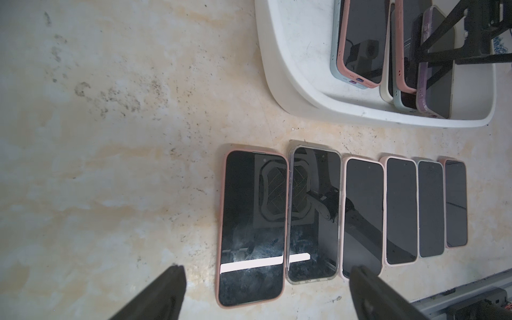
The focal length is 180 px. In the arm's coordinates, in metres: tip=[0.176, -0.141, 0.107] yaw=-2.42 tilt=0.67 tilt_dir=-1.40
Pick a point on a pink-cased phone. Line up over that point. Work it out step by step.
Pink-cased phone: at (253, 149)
Going straight down, the gripper lands at: (226, 229)
Error right in the picture ≈ 0.027 m
Error up in the picture ≈ 0.076 m
Picture right, in the arm's axes = (cos(yaw), sin(yaw)) = (cos(-2.42), sin(-2.42)) = (-0.751, -0.661)
Picture up, in the arm's axes = (-sin(yaw), cos(yaw)) = (0.661, -0.751)
Move = error right × picture right + error up × picture up = 0.027 × (-0.751, -0.661) + 0.076 × (0.661, -0.751) = (0.030, -0.075) m
Target = tip + move = (0.176, -0.141) + (0.030, -0.075) = (0.206, -0.216) m
Distance to move = √(0.030² + (-0.075)²) = 0.081 m
Already lined up (within 0.02 m)? 0.081 ≥ 0.02, so no
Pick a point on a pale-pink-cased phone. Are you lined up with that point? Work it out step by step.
Pale-pink-cased phone: at (352, 157)
Going straight down, the gripper lands at: (226, 229)
Error right in the picture ≈ 0.166 m
Error up in the picture ≈ 0.075 m
Picture right, in the arm's axes = (cos(yaw), sin(yaw)) = (cos(-2.42), sin(-2.42)) = (-0.751, -0.661)
Picture up, in the arm's axes = (-sin(yaw), cos(yaw)) = (0.661, -0.751)
Move = error right × picture right + error up × picture up = 0.166 × (-0.751, -0.661) + 0.075 × (0.661, -0.751) = (-0.075, -0.166) m
Target = tip + move = (0.176, -0.141) + (-0.075, -0.166) = (0.101, -0.307) m
Distance to move = √((-0.075)² + (-0.166)²) = 0.182 m
Lined up (within 0.02 m)? 0.182 ≥ 0.02, so no
